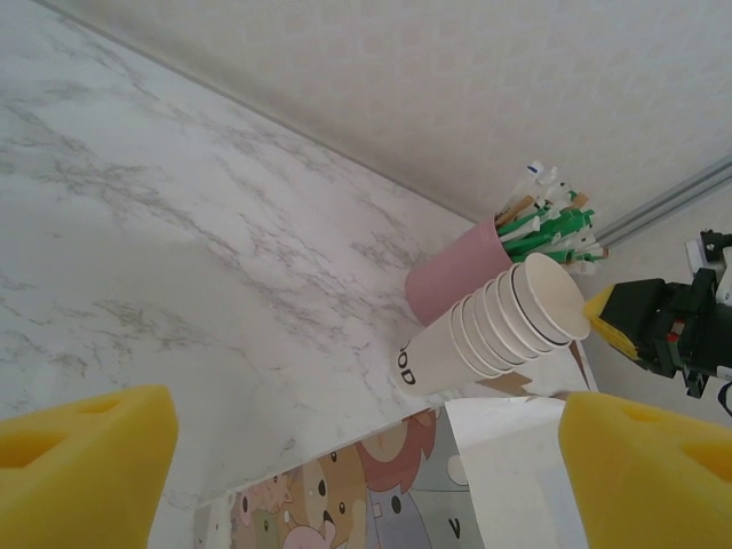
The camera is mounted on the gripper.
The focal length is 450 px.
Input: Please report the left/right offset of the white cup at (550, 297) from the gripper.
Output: The horizontal offset in the image from the tool tip to the white cup at (550, 297) is 16.2 centimeters right.
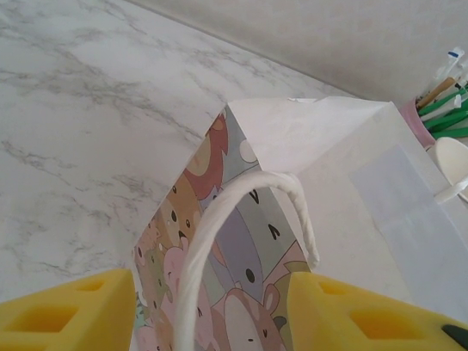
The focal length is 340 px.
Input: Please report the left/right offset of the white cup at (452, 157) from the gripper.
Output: The horizontal offset in the image from the tool tip to the white cup at (452, 157) is 25.9 centimeters right.
